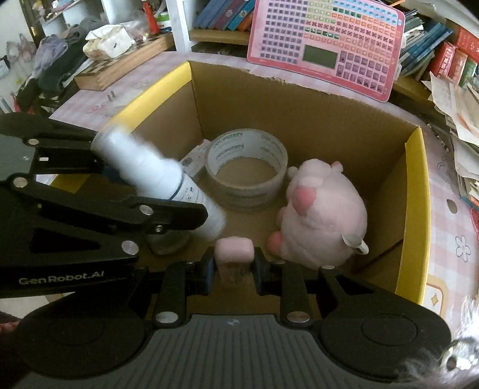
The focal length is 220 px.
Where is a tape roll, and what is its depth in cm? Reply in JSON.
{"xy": [245, 142], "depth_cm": 25.3}
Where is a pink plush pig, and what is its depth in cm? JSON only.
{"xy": [325, 208], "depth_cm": 14.5}
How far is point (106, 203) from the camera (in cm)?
8.4
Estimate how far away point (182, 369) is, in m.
0.036
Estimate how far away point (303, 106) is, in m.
0.185
